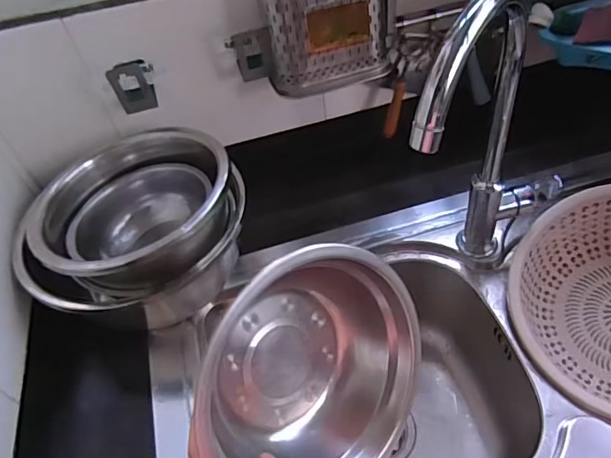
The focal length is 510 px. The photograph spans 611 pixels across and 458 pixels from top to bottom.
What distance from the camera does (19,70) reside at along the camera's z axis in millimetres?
636

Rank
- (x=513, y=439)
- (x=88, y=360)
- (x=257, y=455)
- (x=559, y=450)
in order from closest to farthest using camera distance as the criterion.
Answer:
(x=257, y=455), (x=559, y=450), (x=513, y=439), (x=88, y=360)

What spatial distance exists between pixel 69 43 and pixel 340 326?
1.589ft

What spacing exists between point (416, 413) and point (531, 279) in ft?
0.846

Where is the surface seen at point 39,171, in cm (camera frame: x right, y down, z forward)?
(-35.6, -7.7, 72.1)

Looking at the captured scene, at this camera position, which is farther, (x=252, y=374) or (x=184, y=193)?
(x=184, y=193)

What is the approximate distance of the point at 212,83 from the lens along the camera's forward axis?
2.321ft

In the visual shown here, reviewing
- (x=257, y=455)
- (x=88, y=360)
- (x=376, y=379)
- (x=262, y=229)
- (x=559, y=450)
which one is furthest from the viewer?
(x=262, y=229)

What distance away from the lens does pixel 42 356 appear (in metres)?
0.607

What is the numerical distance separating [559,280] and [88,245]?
2.075ft

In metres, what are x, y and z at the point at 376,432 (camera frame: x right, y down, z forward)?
(0.057, 0.161, 0.395)

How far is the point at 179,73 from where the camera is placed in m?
0.684

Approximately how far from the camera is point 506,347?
0.619m

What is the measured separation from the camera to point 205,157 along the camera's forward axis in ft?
2.000

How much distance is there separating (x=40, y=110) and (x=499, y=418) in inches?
28.17

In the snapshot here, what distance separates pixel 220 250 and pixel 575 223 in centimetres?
47.8

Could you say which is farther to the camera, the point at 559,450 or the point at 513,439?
the point at 513,439

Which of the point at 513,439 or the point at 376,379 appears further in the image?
the point at 513,439

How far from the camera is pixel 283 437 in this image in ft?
1.185

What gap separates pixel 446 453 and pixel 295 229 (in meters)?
0.393

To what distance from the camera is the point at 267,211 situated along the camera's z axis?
786mm

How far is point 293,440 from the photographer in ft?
1.195

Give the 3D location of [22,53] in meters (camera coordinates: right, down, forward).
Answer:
(-0.327, -0.204, 0.626)
